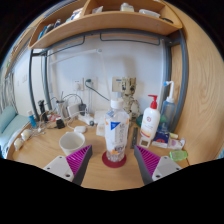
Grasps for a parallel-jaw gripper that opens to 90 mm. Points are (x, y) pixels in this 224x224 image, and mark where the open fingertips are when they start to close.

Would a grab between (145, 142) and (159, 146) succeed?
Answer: No

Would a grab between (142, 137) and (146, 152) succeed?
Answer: No

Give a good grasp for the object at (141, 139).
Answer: [[138, 141], [150, 146]]

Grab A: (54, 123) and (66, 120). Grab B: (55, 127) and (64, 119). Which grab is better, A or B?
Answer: A

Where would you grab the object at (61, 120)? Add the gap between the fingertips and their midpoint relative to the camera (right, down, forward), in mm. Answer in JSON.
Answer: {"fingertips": [[53, 125], [66, 121]], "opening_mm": 85, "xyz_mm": [-293, 67, 423]}

